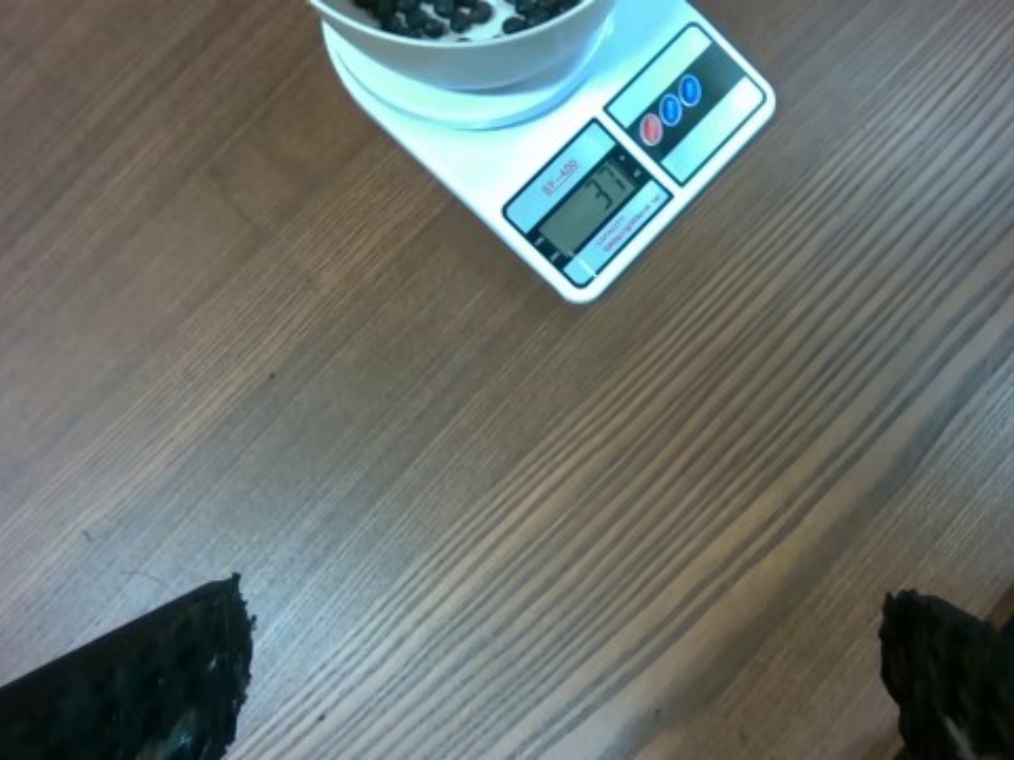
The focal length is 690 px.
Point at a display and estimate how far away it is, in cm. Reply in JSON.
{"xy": [607, 188], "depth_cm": 32.9}
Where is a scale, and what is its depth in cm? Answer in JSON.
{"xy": [577, 155], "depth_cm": 32.8}
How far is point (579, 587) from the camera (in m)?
0.33
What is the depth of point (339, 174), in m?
0.34
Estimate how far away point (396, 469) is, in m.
0.33
